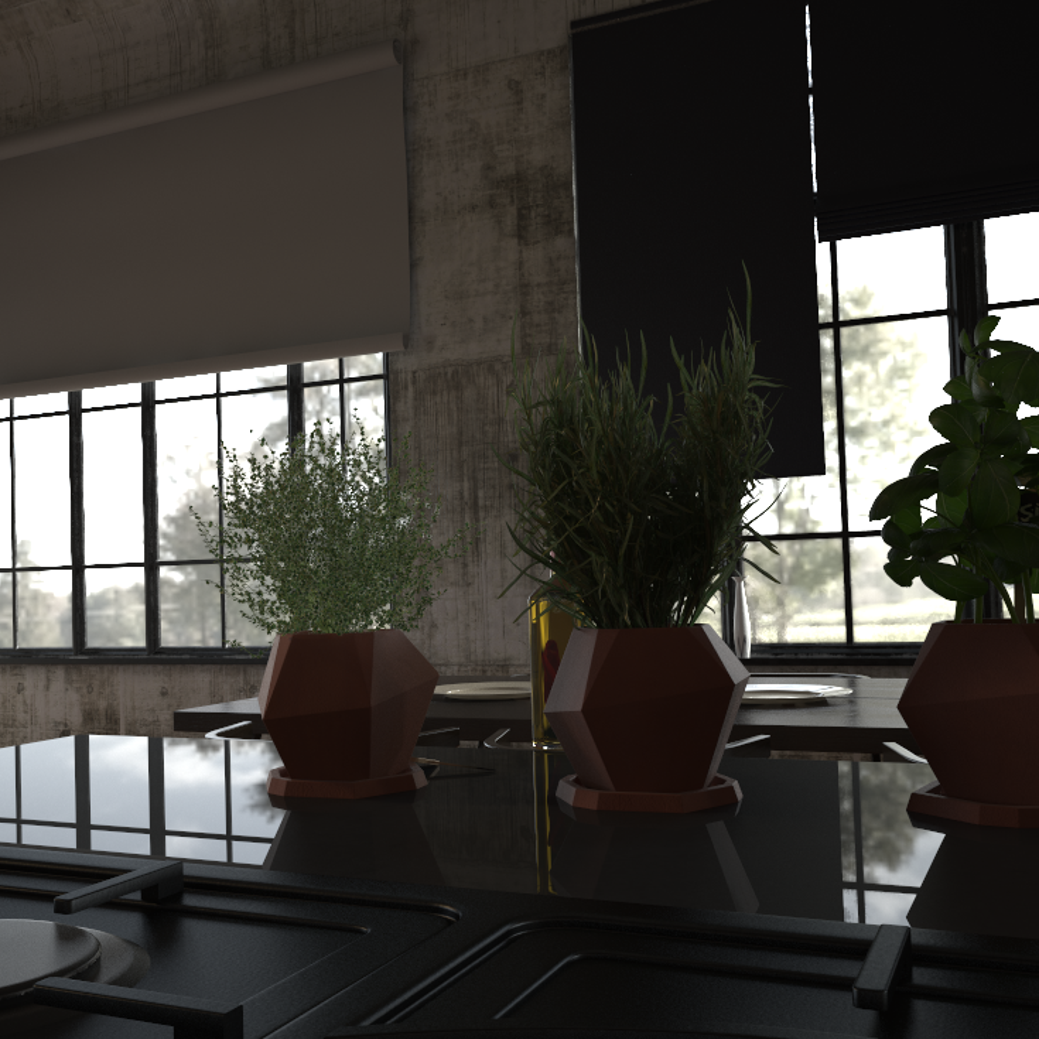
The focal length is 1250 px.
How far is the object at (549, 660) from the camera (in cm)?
115.4
